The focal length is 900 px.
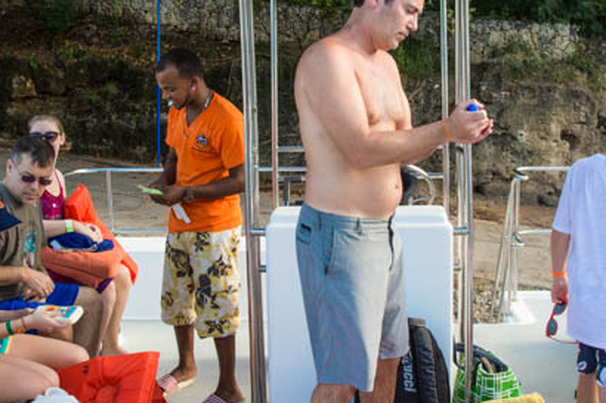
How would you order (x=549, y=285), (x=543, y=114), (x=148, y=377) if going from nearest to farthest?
1. (x=148, y=377)
2. (x=549, y=285)
3. (x=543, y=114)

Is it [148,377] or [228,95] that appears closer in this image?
[148,377]

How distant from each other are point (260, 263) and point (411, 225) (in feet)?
2.68

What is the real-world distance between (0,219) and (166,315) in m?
1.11

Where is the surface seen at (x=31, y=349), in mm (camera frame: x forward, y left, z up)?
(3781, 1108, -602)

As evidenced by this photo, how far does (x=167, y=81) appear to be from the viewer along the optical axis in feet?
14.0

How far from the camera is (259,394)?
422cm

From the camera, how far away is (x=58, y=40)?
18984 millimetres

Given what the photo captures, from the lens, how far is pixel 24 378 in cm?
335

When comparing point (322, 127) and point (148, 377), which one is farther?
point (148, 377)

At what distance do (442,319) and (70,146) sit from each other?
1508cm

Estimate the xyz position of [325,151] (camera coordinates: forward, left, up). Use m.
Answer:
(3.16, -0.08, 0.18)

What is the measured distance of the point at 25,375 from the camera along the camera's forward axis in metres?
3.36

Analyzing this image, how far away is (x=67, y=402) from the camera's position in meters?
3.26

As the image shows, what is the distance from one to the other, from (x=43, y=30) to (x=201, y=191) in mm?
16292

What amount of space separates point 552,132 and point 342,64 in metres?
14.5

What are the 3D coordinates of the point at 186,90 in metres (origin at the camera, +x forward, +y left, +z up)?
(4.29, 0.55, 0.53)

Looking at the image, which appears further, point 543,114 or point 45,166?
point 543,114

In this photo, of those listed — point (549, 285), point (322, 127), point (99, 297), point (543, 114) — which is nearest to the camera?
point (322, 127)

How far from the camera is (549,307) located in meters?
6.23

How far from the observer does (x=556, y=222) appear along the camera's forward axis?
11.5 ft

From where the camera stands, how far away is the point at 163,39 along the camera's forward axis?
18.6 metres

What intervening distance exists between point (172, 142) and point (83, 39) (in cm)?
1533
